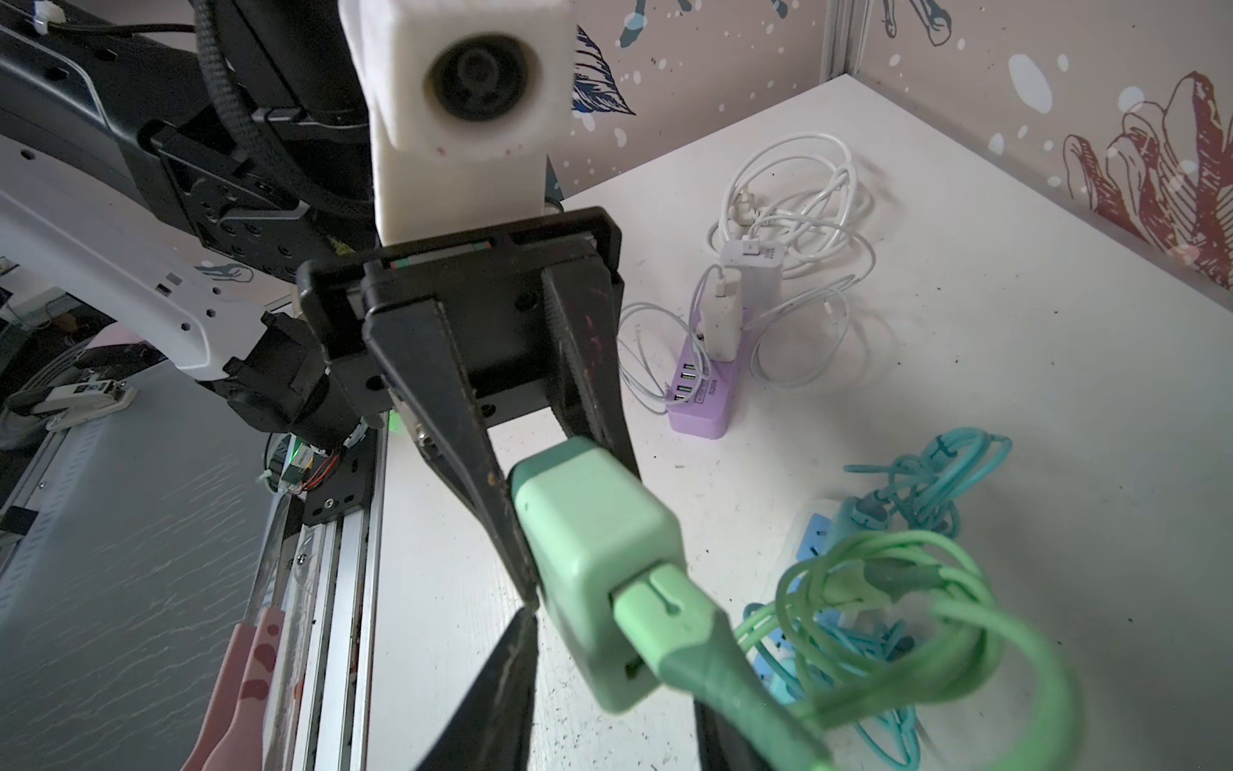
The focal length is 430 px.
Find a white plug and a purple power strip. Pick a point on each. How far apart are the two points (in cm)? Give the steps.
White plug: pixel (721, 295), depth ≈ 33.6 cm
Purple power strip: pixel (700, 413), depth ≈ 35.5 cm
Offset across the image ≈ 8.7 cm
Depth offset = 35.5 − 33.6 = 1.9 cm
Straight-line distance = √(offset across the image² + depth offset²) = √(8.7² + 1.9²) = 8.9 cm
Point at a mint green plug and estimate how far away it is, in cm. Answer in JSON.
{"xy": [601, 531], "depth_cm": 8.2}
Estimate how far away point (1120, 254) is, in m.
0.364
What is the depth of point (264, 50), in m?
0.146
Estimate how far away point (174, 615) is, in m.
0.419
